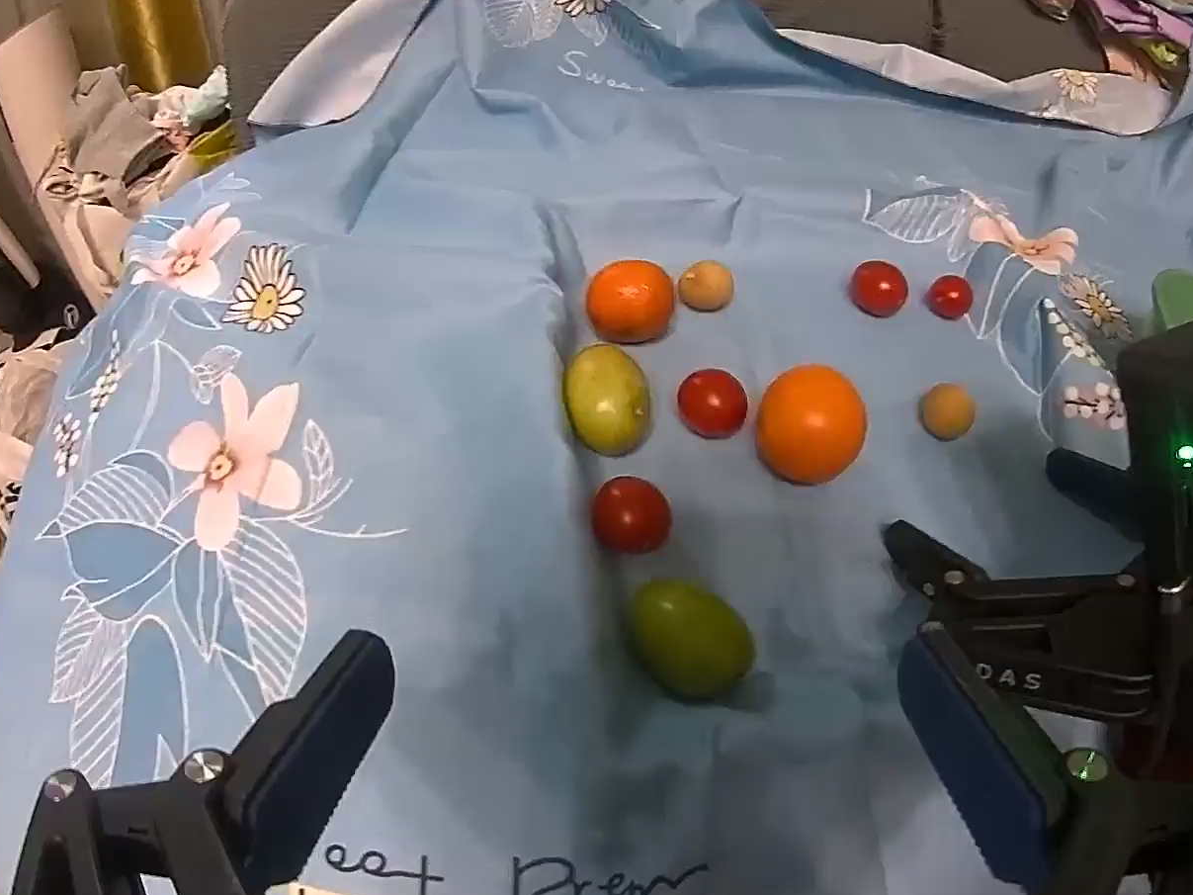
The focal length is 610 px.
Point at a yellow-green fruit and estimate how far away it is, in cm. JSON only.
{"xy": [604, 386], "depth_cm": 22.9}
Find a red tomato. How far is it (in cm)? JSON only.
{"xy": [632, 519], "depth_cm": 20.6}
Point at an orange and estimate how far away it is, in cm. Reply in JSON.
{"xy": [812, 412], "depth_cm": 21.4}
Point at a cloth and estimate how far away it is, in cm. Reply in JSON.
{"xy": [357, 306], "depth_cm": 27.5}
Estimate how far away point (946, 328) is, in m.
0.308
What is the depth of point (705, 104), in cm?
46.6
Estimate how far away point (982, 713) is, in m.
0.078
